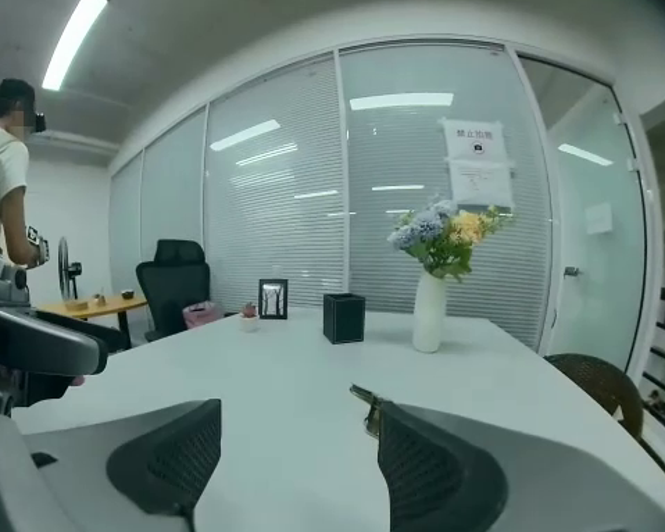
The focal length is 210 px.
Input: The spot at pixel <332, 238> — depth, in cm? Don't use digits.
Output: One hundred fifteen centimetres.
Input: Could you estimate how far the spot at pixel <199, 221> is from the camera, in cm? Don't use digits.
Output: One hundred forty-three centimetres.
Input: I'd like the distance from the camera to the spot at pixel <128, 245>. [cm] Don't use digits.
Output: One hundred eighty centimetres.
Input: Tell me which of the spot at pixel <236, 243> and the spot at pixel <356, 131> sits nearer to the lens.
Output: The spot at pixel <356, 131>.
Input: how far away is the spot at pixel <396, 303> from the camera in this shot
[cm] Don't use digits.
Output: One hundred six centimetres.
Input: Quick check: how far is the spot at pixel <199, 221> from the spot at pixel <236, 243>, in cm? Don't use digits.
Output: Forty-four centimetres.
